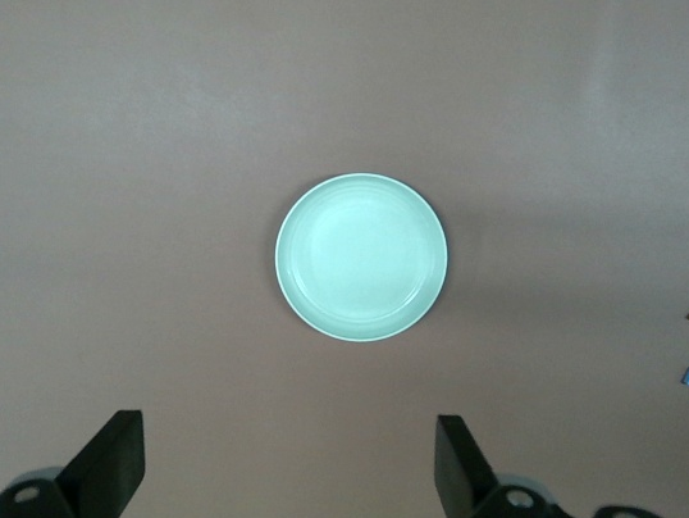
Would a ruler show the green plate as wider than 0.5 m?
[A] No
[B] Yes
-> [A] No
